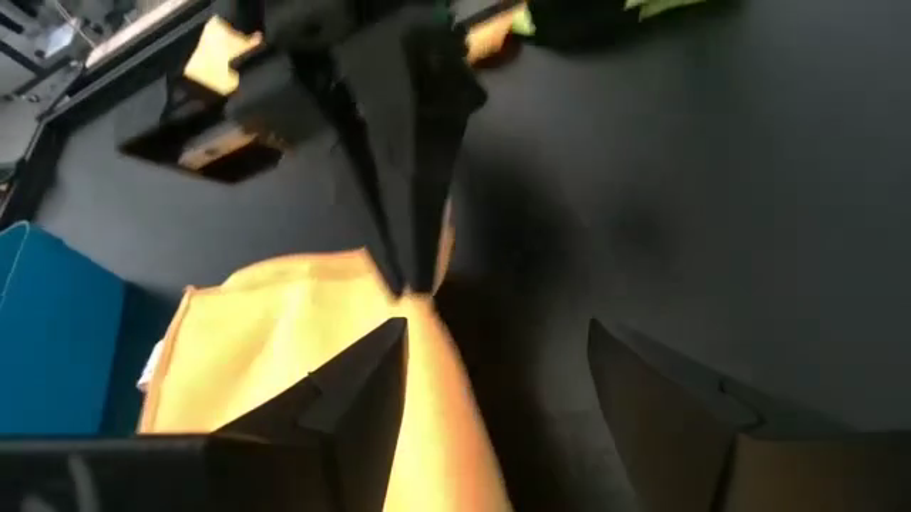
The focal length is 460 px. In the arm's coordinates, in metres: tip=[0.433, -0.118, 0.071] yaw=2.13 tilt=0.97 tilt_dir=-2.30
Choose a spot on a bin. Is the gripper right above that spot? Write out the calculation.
Bin: pixel (61, 293)
Spot straight below the gripper: (564, 411)
Error right in the image: about -0.286 m
Error up in the image: about 0.088 m
Image right, in the arm's axes = (cos(yaw), sin(yaw)) = (cos(2.13), sin(2.13)) = (-0.531, 0.848)
Image up, in the arm's axes = (-sin(yaw), cos(yaw)) = (-0.848, -0.531)
Move = error right * image right + error up * image up = -0.286 * (-0.531, 0.848) + 0.088 * (-0.848, -0.531) = (0.077, -0.289) m
New position = tip + move = (0.433, -0.118) + (0.077, -0.289) = (0.510, -0.407) m
Distance to move = sqrt(0.077^2 + (-0.289)^2) = 0.299 m
Lined up (within 0.02 m)? 0.299 >= 0.02, so no
